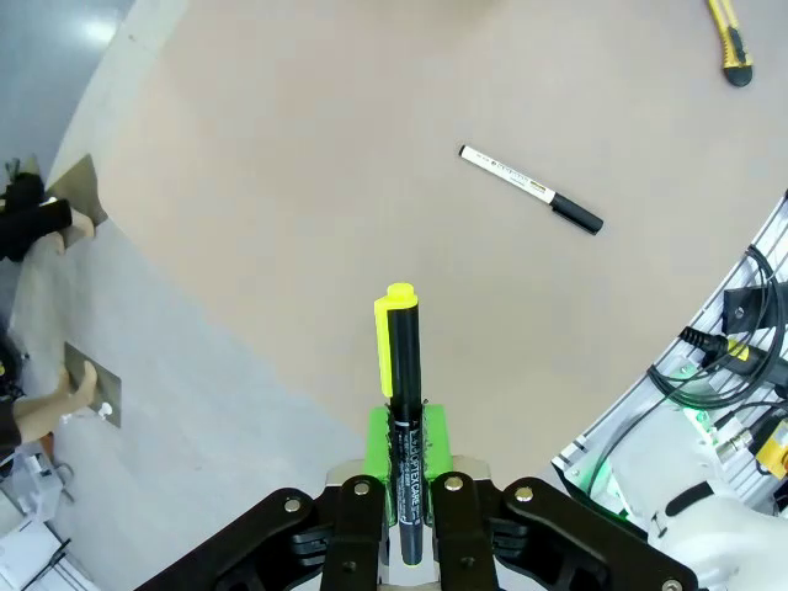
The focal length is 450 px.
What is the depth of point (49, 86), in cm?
135.3
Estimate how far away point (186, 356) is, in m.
1.53
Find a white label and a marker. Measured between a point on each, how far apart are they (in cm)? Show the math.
White label: pixel (474, 156), depth ≈ 36.0 cm
Marker: pixel (562, 206), depth ≈ 35.3 cm
Offset in the image plane ≈ 8.5 cm
Depth offset = 36.0 - 35.3 = 0.7 cm
Total distance = sqrt(offset in the image plane^2 + depth offset^2) = sqrt(8.5^2 + 0.7^2) = 8.5 cm
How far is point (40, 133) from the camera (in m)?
1.41
